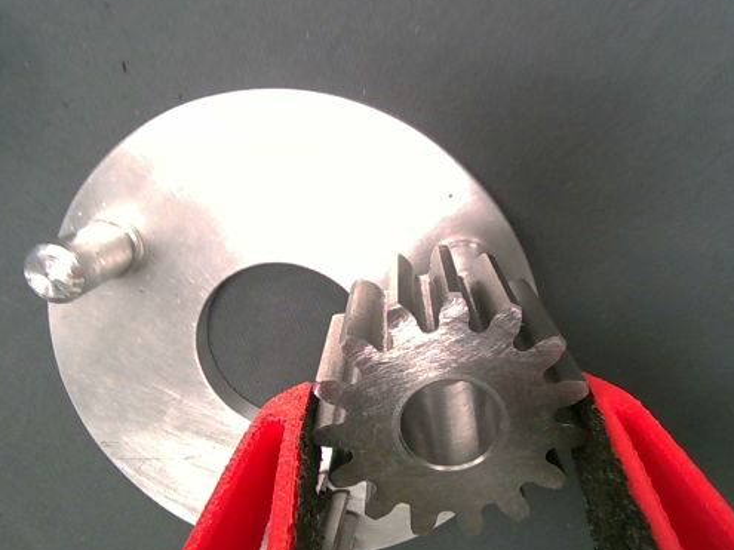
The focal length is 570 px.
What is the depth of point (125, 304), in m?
0.157
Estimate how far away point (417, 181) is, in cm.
14.0
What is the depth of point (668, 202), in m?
0.142
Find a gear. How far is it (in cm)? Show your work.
Position in the image: (436, 384)
Edges: (316, 389), (586, 389)
Span in pixels = 586 - 316 = 270 px
Real span ≈ 3.9 cm
Distance from the camera = focal length × real span / span in pixels = 570 × 3.9 / 270 = 8.2 cm
